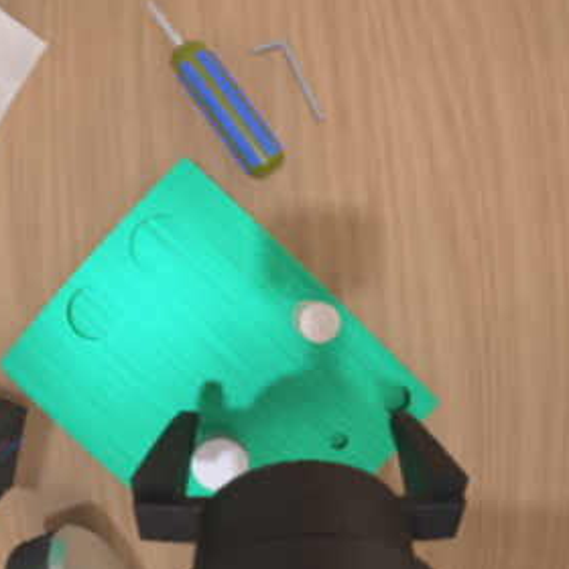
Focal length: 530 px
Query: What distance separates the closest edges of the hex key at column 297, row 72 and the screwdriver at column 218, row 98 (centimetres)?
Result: 2.0
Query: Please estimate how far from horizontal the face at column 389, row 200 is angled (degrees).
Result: 0
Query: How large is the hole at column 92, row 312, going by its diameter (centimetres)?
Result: 2.5
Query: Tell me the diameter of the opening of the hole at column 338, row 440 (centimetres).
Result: 0.9
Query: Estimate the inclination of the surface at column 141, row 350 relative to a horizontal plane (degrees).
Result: 0
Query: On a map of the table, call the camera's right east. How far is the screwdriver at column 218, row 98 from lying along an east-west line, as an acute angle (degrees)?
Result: 55
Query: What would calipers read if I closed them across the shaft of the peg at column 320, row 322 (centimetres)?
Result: 1.7
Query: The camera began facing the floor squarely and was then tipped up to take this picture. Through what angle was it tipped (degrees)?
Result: 7
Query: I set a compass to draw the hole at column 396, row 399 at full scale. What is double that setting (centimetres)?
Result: 1.5
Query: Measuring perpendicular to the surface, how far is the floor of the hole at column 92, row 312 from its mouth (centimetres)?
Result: 0.5
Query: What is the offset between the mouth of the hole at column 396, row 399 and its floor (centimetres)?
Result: 0.9
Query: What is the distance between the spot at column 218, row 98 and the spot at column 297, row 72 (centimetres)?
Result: 4.8
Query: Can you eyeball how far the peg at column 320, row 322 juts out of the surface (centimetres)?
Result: 2.8
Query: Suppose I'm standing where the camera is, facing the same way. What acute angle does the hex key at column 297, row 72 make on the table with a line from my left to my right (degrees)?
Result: 66
